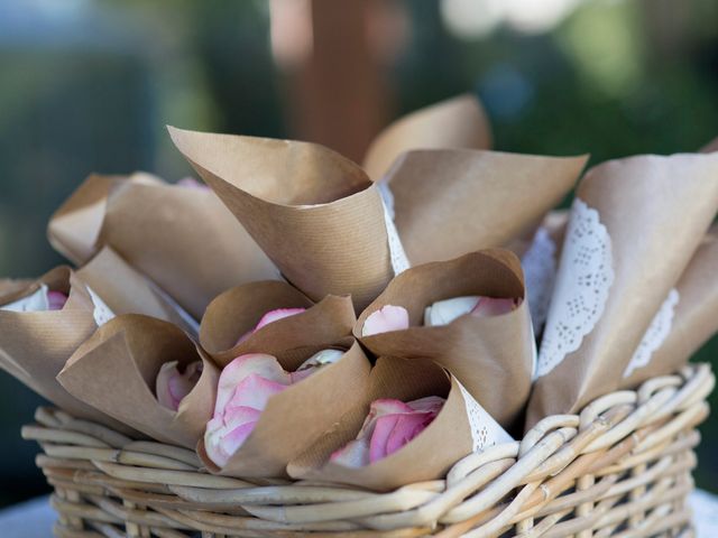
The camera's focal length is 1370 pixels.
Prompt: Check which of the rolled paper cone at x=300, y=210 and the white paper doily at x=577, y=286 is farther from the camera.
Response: white paper doily

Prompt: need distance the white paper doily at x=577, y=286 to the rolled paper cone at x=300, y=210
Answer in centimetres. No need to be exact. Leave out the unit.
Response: 18

